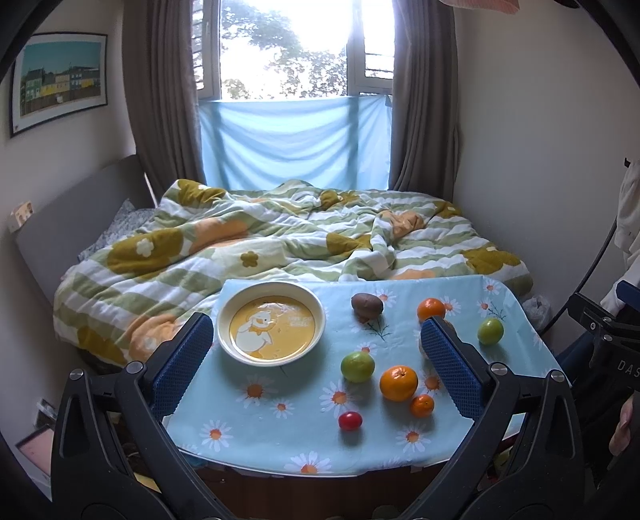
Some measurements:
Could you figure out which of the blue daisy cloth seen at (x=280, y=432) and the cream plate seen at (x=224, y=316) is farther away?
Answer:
I'd go with the cream plate.
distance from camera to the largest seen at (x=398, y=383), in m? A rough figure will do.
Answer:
The depth is 0.29 m.
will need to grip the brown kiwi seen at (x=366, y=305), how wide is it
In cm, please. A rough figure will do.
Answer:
My estimate is 7 cm.
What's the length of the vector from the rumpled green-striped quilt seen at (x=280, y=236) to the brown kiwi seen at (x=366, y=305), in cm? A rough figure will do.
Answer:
Best guess: 62 cm.
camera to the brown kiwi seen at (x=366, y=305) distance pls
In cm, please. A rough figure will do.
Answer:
About 45 cm.
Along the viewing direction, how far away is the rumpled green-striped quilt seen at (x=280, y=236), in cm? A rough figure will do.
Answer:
Close to 100 cm.
